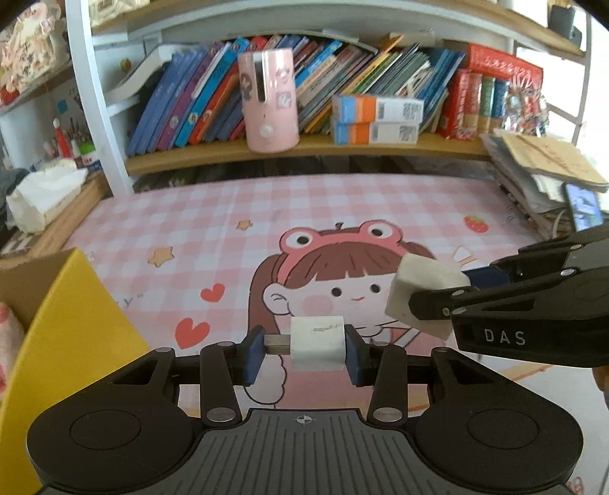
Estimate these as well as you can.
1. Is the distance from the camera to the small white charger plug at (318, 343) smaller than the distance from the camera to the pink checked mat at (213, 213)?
yes
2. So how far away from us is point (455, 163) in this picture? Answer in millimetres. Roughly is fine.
Point (455, 163) has a depth from the camera of 490 millimetres.
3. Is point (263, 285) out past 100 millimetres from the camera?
yes
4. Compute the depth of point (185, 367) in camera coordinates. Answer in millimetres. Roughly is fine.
The camera sees point (185, 367) at a depth of 88 millimetres.
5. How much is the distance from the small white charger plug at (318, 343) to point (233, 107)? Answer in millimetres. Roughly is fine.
Taking depth into account, the small white charger plug at (318, 343) and point (233, 107) are 448 millimetres apart.
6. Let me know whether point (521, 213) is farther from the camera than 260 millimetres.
yes
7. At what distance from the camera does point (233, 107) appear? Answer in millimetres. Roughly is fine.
Looking through the camera, point (233, 107) is about 429 millimetres away.
